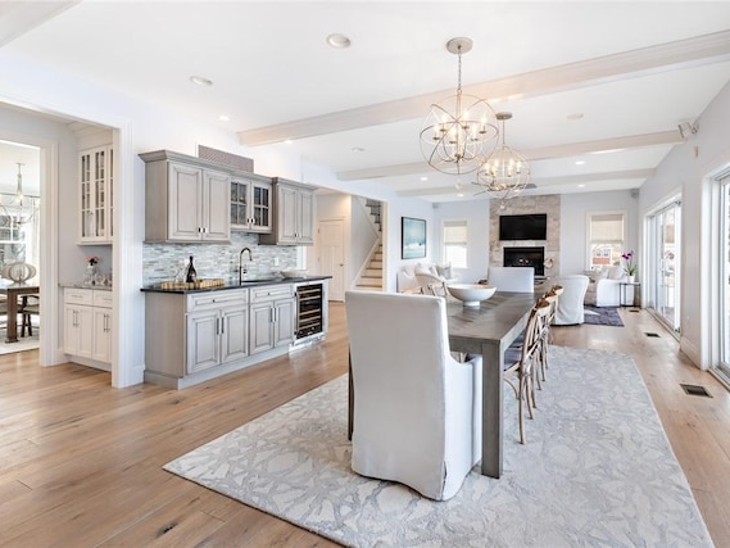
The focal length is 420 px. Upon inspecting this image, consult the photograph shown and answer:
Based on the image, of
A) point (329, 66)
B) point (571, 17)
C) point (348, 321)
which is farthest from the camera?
point (329, 66)

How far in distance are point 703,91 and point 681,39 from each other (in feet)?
4.58

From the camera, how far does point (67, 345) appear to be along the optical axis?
4546mm

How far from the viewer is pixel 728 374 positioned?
3.88 meters

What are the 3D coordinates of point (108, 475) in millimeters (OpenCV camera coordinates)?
(-1402, 1100, 2299)

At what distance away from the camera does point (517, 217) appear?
10.9m

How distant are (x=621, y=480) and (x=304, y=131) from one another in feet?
13.6

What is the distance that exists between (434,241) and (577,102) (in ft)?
26.2

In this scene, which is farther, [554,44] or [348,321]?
[554,44]

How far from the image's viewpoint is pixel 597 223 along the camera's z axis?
33.3 ft

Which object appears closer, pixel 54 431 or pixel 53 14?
pixel 53 14

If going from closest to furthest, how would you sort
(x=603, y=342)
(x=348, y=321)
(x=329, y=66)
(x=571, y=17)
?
1. (x=348, y=321)
2. (x=571, y=17)
3. (x=329, y=66)
4. (x=603, y=342)

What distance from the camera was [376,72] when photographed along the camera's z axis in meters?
3.36

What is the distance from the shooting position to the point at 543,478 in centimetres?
222

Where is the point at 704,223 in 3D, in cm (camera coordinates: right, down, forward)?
(339, -50, 411)

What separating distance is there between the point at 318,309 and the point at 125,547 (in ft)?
13.0

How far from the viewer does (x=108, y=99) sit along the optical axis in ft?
12.3

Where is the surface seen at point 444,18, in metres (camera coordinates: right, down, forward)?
(0.50, -1.59, 2.59)

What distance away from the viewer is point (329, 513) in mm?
1929

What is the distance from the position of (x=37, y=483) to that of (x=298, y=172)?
468 cm

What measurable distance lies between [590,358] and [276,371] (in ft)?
11.4

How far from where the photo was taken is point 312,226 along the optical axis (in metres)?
5.83

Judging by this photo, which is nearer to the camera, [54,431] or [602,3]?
[602,3]
